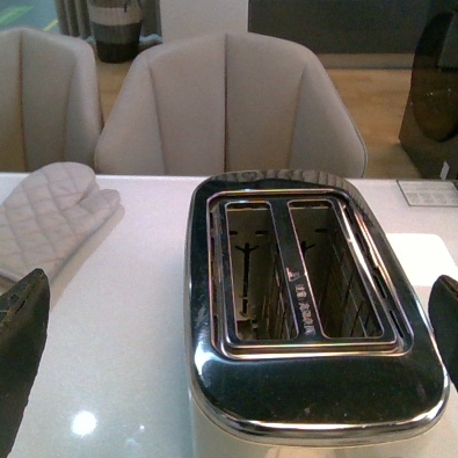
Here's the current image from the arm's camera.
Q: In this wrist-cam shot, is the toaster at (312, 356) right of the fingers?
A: Yes.
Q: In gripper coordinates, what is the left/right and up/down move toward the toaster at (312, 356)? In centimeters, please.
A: It's 5.6 centimeters right and 14.9 centimeters down.
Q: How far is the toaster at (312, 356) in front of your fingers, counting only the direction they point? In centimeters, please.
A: Around 10.5 centimeters forward.
